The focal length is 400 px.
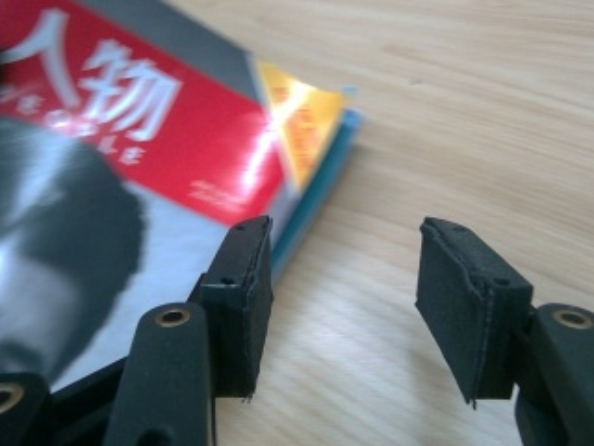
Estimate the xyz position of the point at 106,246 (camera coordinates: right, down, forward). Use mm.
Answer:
(-70, 9, 151)

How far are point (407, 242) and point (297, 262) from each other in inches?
1.60

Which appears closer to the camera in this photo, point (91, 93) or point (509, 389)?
point (509, 389)

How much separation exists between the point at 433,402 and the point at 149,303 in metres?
0.098

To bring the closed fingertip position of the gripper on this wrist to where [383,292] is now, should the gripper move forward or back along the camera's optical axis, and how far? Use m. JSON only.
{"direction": "forward", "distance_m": 0.025}

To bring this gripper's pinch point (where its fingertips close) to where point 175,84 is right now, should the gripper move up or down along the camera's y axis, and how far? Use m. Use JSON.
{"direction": "up", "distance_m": 0.060}

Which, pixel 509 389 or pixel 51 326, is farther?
pixel 51 326

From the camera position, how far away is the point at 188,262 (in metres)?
0.148

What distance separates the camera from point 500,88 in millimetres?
179

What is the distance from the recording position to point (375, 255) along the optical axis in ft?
0.477

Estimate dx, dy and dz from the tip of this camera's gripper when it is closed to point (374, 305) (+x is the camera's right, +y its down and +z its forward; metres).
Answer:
(0.013, 0.021, 0.023)

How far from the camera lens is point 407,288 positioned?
0.136 meters

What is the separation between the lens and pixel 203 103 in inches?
6.25

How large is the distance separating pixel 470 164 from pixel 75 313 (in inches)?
6.22

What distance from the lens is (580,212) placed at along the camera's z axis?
0.138 meters

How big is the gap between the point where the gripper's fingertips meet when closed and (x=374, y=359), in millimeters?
41

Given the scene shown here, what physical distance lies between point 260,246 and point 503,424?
0.086m

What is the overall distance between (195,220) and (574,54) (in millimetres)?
186

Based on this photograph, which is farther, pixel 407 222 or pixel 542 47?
pixel 542 47

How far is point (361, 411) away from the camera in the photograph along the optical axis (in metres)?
0.118

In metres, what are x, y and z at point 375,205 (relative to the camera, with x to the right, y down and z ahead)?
(0.031, -0.007, 0.157)

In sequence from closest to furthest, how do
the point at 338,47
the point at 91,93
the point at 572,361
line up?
the point at 572,361 < the point at 91,93 < the point at 338,47

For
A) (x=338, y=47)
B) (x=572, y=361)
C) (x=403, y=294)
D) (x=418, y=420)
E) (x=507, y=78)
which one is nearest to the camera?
(x=572, y=361)

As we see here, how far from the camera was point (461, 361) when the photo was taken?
0.258ft

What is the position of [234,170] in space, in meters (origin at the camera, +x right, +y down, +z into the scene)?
(-0.024, -0.020, 0.155)

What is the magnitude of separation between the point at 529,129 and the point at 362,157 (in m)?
0.070

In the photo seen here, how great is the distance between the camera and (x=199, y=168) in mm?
156
